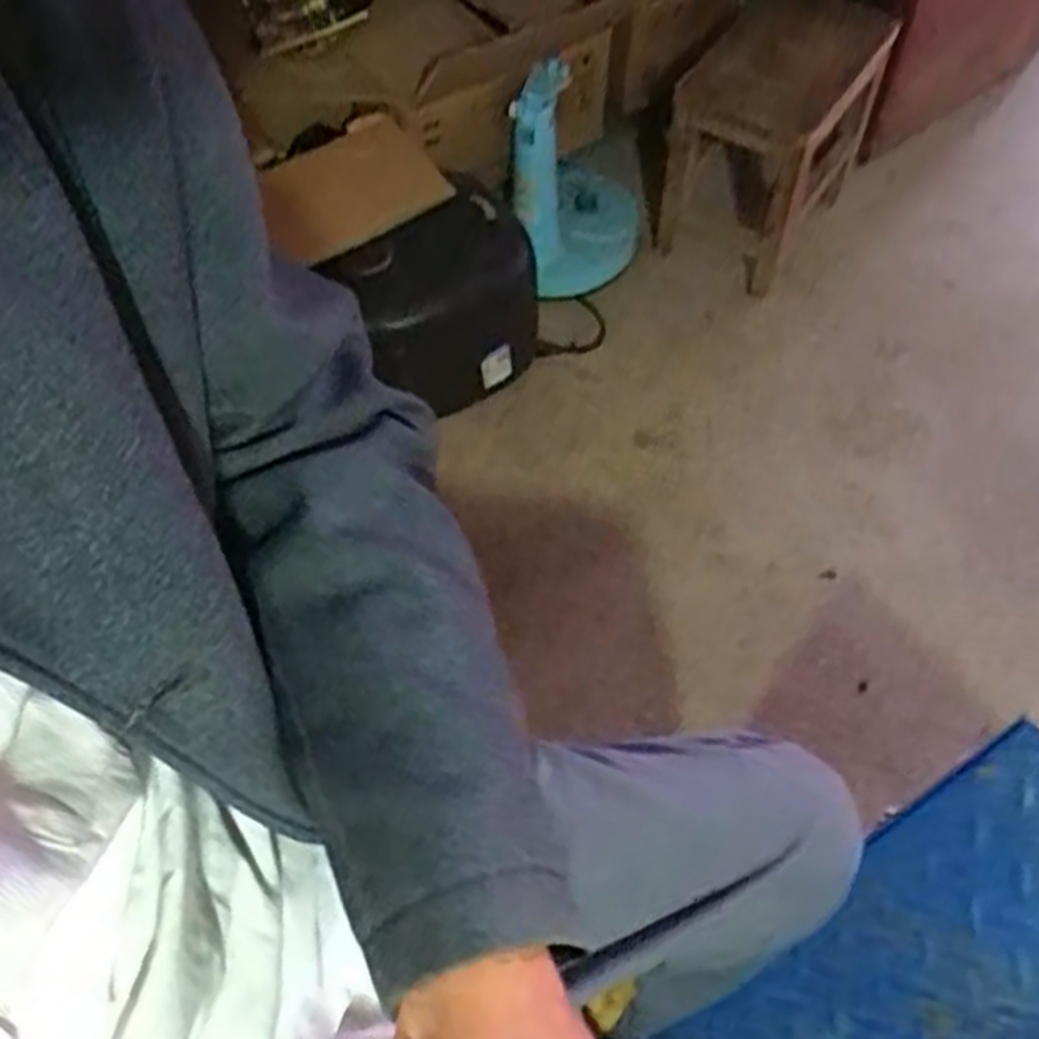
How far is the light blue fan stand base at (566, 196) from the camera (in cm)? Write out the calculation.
Opposite edges: (534, 66), (599, 289)
Physical span ≈ 28.4 cm
Apparent span = √((599 - 534)² + (289 - 66)²) = 232 px
Focal length ≈ 980 px
Distance from the camera = focal length · physical span / apparent span = 980 · 28.4 / 232 = 120.0 cm
